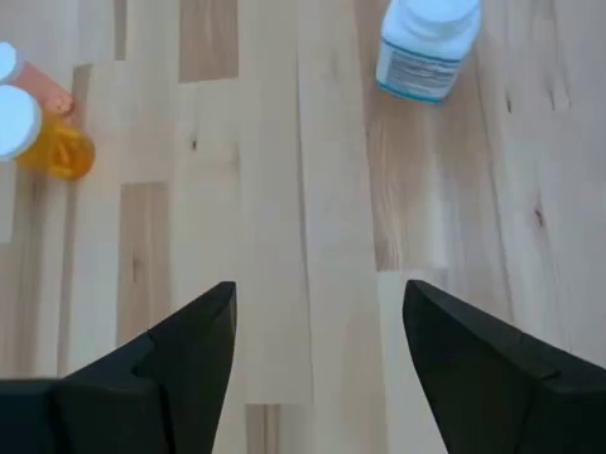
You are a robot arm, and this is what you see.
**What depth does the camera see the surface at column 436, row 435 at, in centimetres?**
24.5 cm.

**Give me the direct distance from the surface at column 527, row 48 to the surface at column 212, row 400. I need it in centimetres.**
30.2 cm.

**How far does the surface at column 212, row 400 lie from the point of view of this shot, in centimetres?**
8.3 cm.

